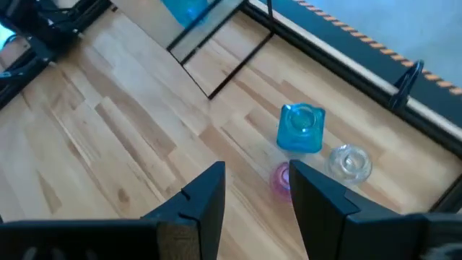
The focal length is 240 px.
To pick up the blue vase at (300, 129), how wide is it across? 6.3 cm
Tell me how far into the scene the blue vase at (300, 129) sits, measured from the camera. 33.9 cm
